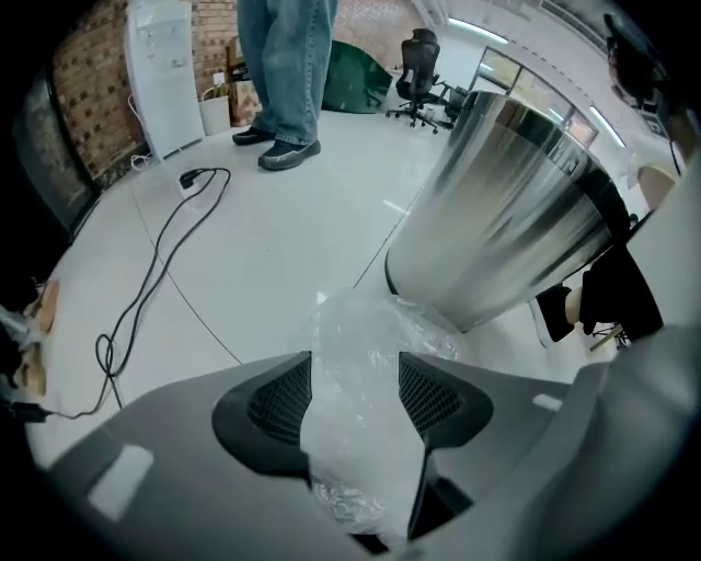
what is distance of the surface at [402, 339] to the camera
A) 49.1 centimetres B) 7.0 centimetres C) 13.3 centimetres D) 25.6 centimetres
D)

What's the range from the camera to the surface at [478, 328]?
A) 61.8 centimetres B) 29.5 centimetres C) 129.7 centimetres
B)

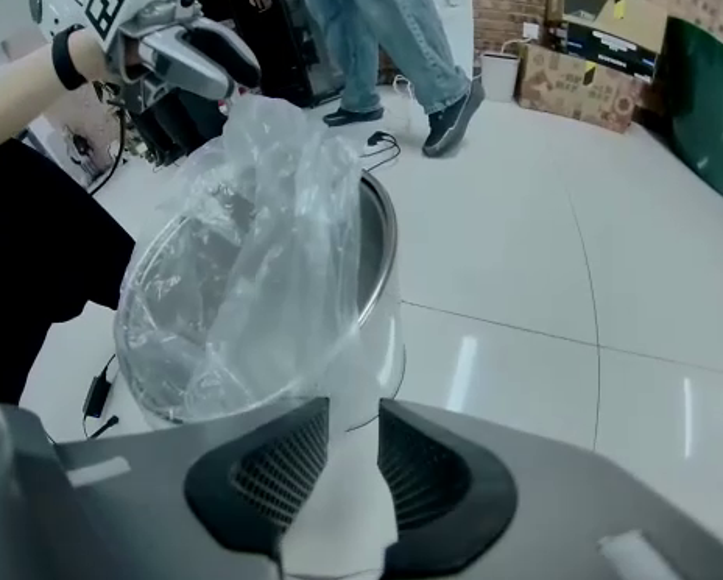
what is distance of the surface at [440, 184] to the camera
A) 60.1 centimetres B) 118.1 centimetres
A)

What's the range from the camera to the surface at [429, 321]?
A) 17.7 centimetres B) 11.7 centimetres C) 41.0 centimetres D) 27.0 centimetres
C)

